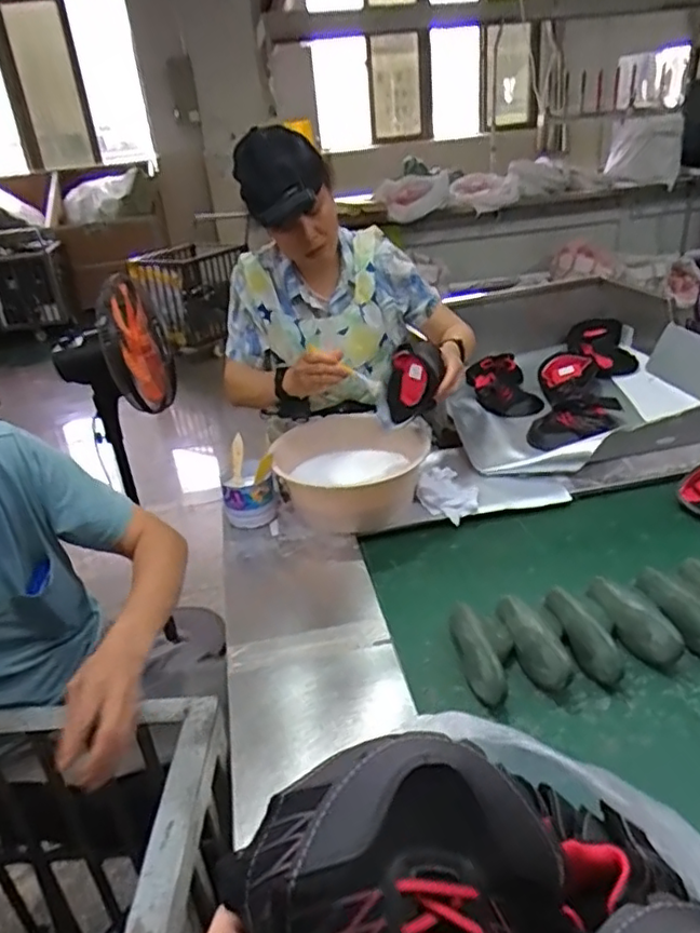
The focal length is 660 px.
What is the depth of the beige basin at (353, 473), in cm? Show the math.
Edge pixels: (269, 449), (430, 448)
True span ≈ 32.9 cm
Apparent span = √((430 - 269)² + (449 - 448)²) = 161 px
Depth = focal length · true span / apparent span = 660 · 32.9 / 161 = 134.9 cm
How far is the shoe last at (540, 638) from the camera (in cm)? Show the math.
Edge pixels: (505, 595), (562, 690)
True span ≈ 16.0 cm
Apparent span = √((562 - 505)² + (690 - 595)²) = 111 px
Depth = focal length · true span / apparent span = 660 · 16.0 / 111 = 95.1 cm
